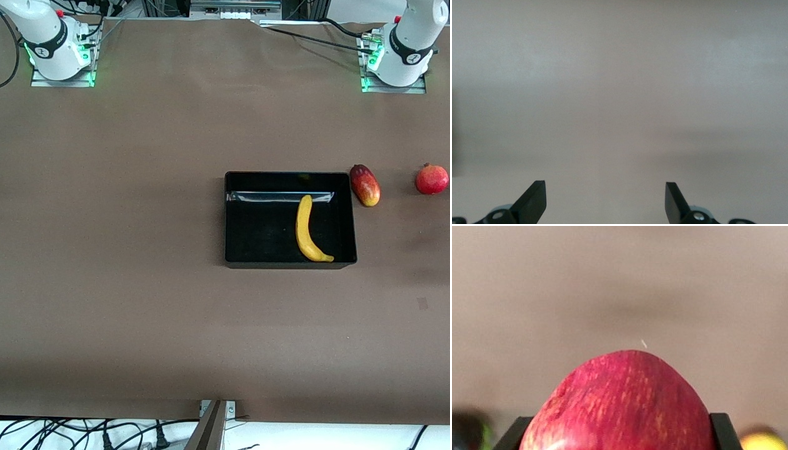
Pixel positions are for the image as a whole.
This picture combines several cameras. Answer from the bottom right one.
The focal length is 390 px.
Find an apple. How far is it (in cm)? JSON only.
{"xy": [617, 436], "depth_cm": 11.4}
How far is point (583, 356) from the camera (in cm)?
37.5
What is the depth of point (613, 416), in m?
0.118
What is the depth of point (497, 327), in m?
0.365
